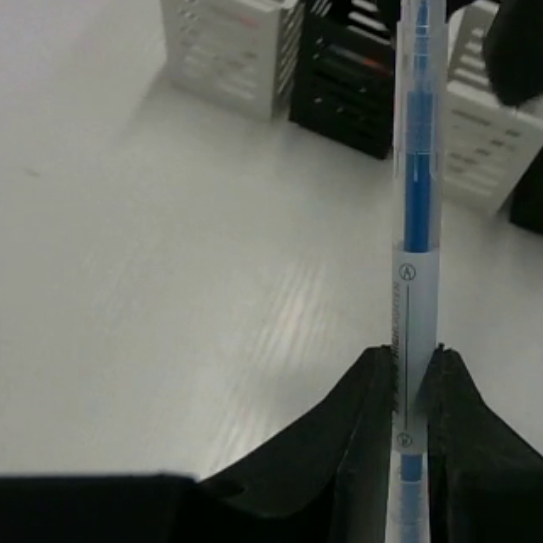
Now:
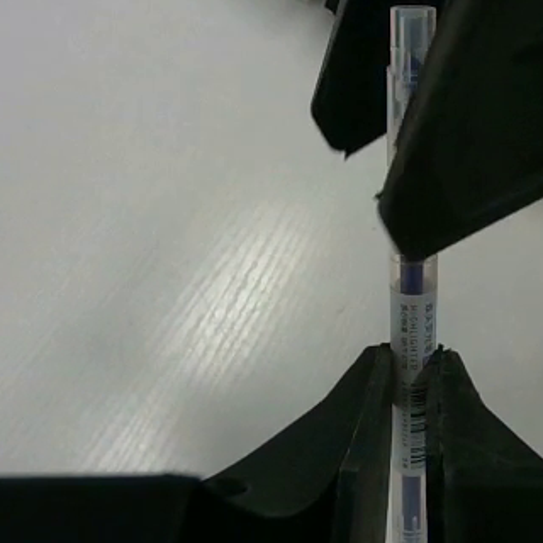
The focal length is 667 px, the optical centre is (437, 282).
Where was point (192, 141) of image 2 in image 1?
[177, 309]
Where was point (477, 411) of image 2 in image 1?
on the gripper
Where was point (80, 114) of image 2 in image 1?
[57, 311]
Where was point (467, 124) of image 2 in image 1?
moved
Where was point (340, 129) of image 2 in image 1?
moved
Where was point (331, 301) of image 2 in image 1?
hidden
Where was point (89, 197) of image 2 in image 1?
[81, 402]
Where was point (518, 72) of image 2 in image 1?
moved
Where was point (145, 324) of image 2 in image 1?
hidden
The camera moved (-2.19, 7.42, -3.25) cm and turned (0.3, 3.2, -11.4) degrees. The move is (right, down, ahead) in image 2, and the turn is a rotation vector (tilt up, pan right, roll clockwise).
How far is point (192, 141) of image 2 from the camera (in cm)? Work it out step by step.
In image 1: (177, 309)
Lens distortion: small
Without the rotation = (177, 309) rotated by (-0.3, -3.2, 11.4) degrees = (133, 256)
Disparity in y = 256 − 141 = 115 px
Pixels from centre = 256 − 282 = -26 px
Depth = (focal length × move down − pixels from centre × move ahead) / disparity = (667 × 7.42 − (-26) × (-3.25)) / 115 = (4949.14 − 84.5) / 115 = 4864.64 / 115 = 42.3 cm
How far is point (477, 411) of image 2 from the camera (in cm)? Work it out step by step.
In image 1: it moves with the camera, so can't triangulate
Estimated depth ≈ 10.3 cm
